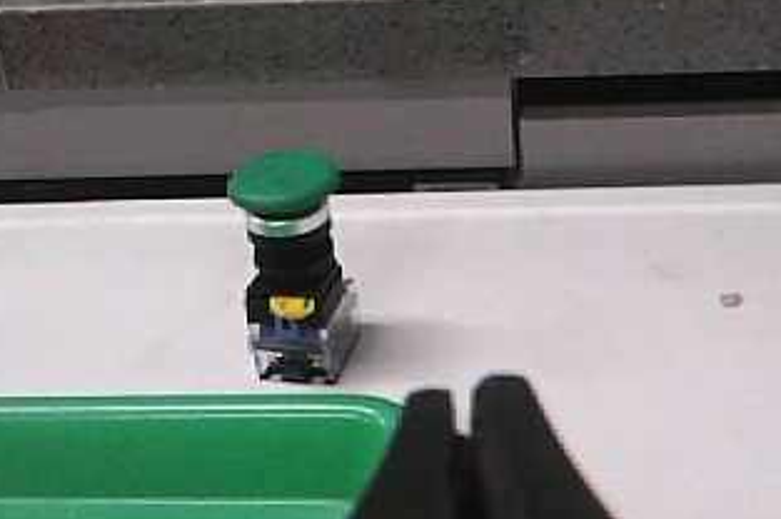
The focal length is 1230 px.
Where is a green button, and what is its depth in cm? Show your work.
Pixel: (283, 183)
Edges: (230, 184), (338, 184)
Apparent span = 338 − 230 = 108 px
Real span ≈ 3.7 cm
Depth = focal length × real span ÷ apparent span = 1230 × 3.7 ÷ 108 = 42.1 cm
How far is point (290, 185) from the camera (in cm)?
41.5
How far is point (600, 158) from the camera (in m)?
0.561
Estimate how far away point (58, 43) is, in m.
0.538
